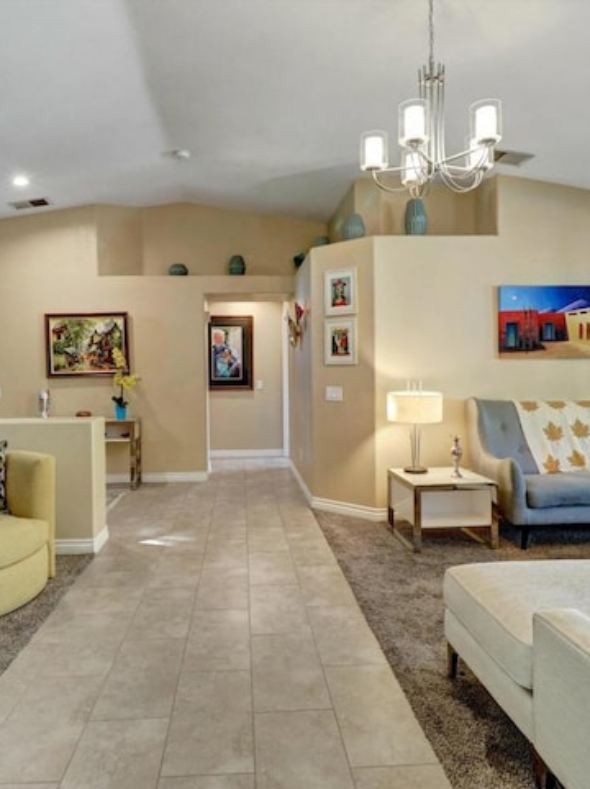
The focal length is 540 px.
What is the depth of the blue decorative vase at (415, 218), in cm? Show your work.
Edges: (415, 197), (415, 235)
Real span ≈ 34.2 cm
Apparent span = 235 - 197 = 38 px
Depth = focal length × real span / apparent span = 540 × 34.2 / 38 = 486.0 cm
